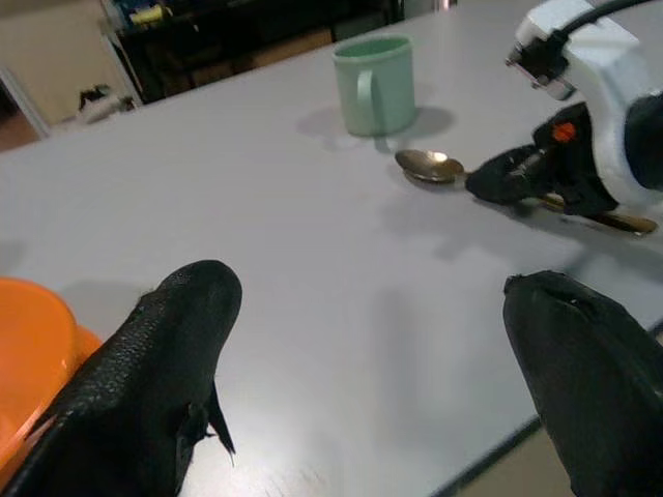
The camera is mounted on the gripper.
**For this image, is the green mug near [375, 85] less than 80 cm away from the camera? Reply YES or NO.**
YES

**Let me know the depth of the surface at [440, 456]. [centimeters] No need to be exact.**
about 18 cm

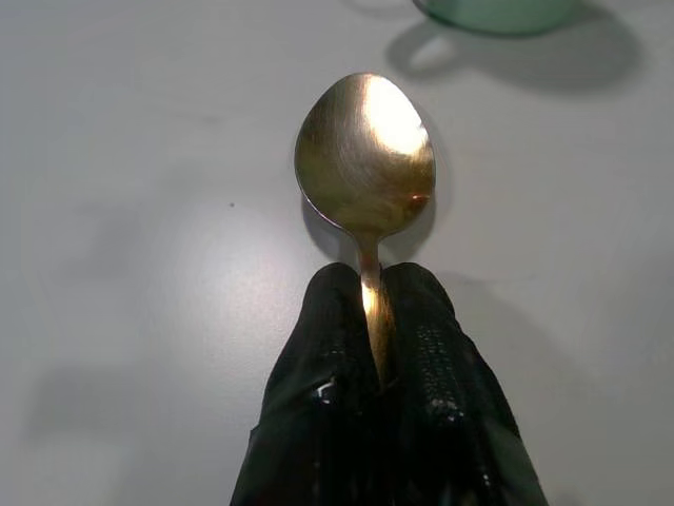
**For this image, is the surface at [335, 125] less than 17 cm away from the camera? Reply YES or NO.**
YES

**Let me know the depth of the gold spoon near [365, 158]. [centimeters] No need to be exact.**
about 11 cm

